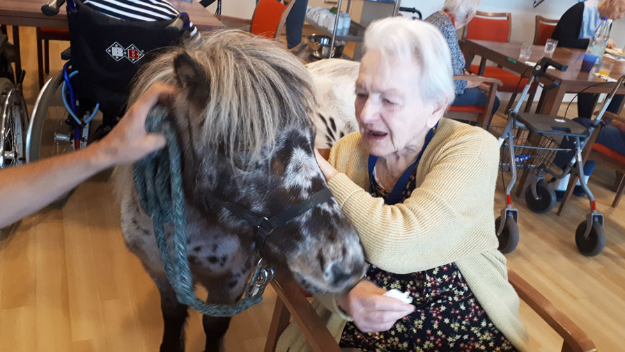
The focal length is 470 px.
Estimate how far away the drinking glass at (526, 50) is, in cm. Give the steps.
Opposite edges: (527, 43), (523, 60)
True size: about 15.7 cm
Apparent size = sqrt((527 - 523)^2 + (60 - 43)^2) = 17 px
Depth = focal length * true size / apparent size = 470 * 15.7 / 17 = 434.1 cm
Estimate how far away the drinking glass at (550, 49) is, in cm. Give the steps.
Opposite edges: (554, 40), (548, 57)
True size: about 17.0 cm
Apparent size = sqrt((554 - 548)^2 + (57 - 40)^2) = 18 px
Depth = focal length * true size / apparent size = 470 * 17.0 / 18 = 443.9 cm
